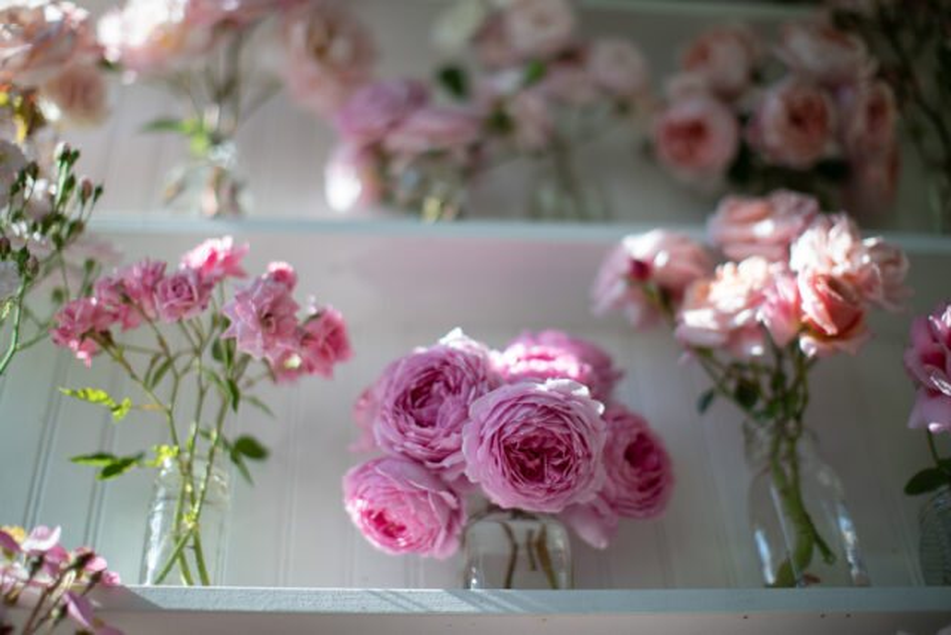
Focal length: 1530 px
How far off is the clear glass vase @ (798, 513) from whoever took this picture?
(a) 1.024 meters (b) 0.586 meters
Answer: (a)
gripper aperture needed for the pink rose @ (433, 402)?
(a) 0.056 meters (b) 0.024 meters (c) 0.036 meters (d) 0.086 meters
Answer: (d)
The clear glass vase @ (798, 513), length end to end?
(a) 0.265 meters (b) 0.116 meters (c) 0.175 meters (d) 0.401 meters
Answer: (b)
Let's figure out how wide the peach colored rose @ (792, 124) is.
(a) 0.106 meters (b) 0.072 meters
Answer: (b)
In the real world, how wide is the clear glass vase @ (798, 513)?
(a) 0.067 meters (b) 0.143 meters
Answer: (a)
I'd like to know which is nearer the camera: the peach colored rose @ (792, 124) or the pink rose @ (433, 402).
(a) the pink rose (b) the peach colored rose
Answer: (a)
Let me check the distance from the clear glass vase @ (798, 513) to the peach colored rose @ (792, 124).
(a) 0.548 meters (b) 0.379 meters
Answer: (b)
